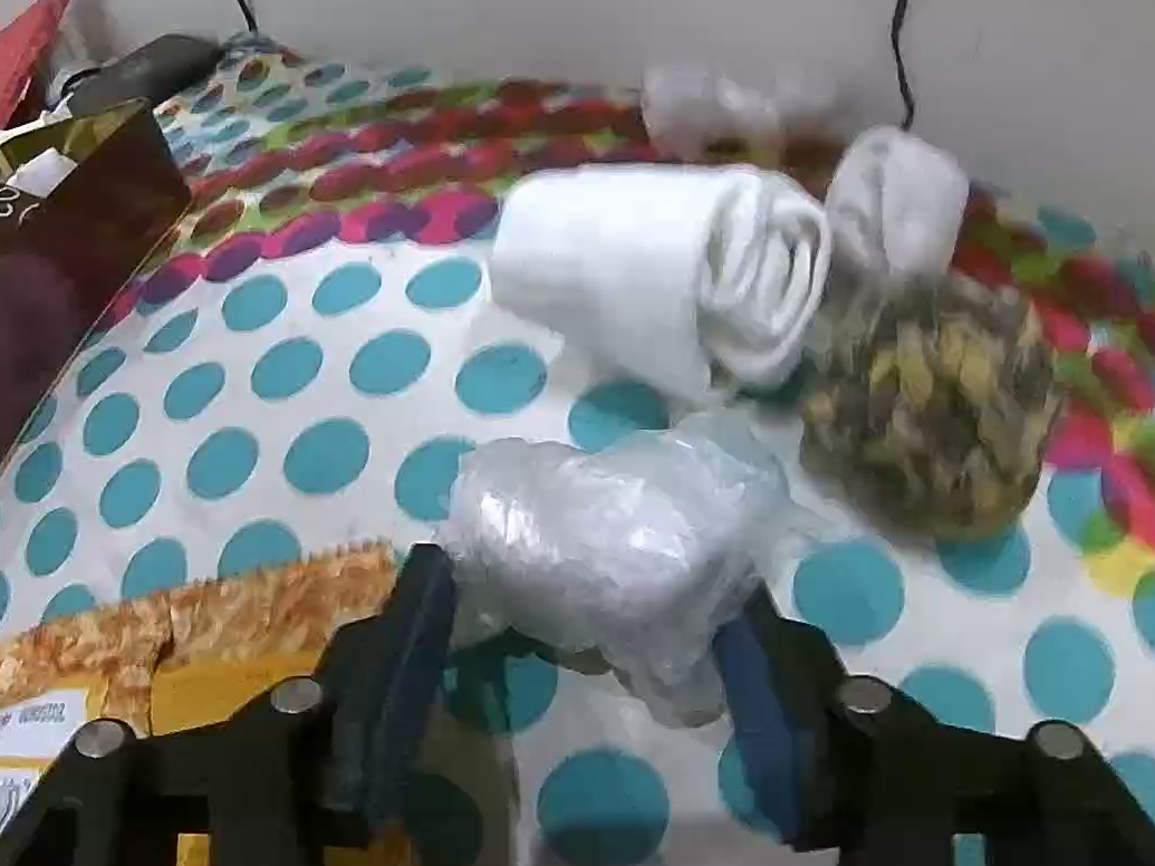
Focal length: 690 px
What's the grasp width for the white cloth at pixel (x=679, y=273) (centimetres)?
Best guess: 4.7 cm.

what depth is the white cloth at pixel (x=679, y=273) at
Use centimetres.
The depth is 12.7 cm.

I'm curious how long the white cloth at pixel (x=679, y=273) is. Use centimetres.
Roughly 7.1 cm at its longest.

